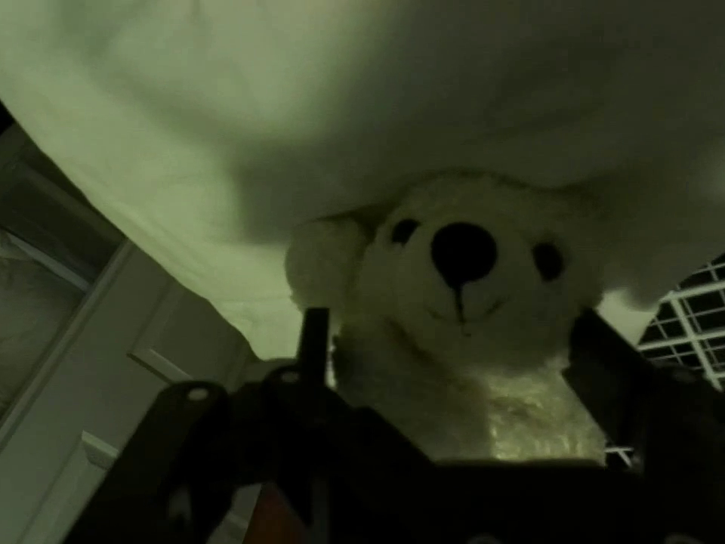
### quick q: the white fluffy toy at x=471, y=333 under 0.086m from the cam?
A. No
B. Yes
A

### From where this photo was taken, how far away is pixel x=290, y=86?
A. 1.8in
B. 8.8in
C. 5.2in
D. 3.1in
C

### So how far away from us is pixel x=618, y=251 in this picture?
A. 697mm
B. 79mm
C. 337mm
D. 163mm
D

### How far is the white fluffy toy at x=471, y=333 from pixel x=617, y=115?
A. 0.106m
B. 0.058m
B

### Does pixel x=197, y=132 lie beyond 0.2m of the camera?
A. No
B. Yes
A

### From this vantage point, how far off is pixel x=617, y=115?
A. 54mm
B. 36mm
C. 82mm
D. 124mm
D

